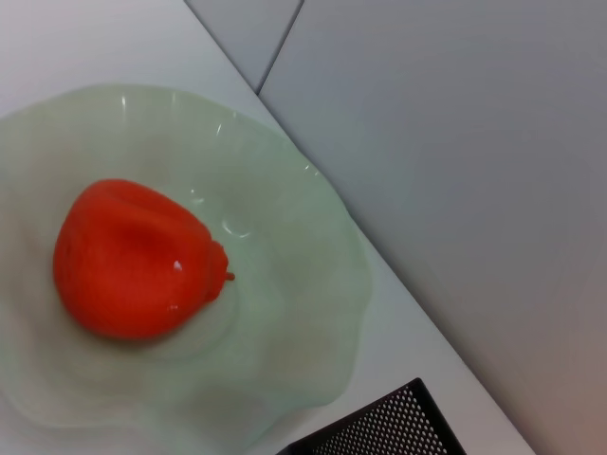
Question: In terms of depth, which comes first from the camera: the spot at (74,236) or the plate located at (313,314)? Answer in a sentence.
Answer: Of the spot at (74,236) and the plate located at (313,314), nearest the camera position is the spot at (74,236).

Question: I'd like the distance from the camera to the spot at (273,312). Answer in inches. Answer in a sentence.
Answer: The spot at (273,312) lies at roughly 13.7 in from the camera.

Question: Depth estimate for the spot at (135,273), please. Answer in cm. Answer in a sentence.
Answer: The spot at (135,273) lies at roughly 27.7 cm from the camera.

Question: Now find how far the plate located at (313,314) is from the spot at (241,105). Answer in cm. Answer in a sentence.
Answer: Taking depth into account, the spot at (241,105) and the plate located at (313,314) are 20.0 cm apart.

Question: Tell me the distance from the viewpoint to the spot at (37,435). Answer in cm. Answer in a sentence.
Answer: The spot at (37,435) is at a depth of 26.6 cm.

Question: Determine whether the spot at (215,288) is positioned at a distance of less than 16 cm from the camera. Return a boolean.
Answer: False

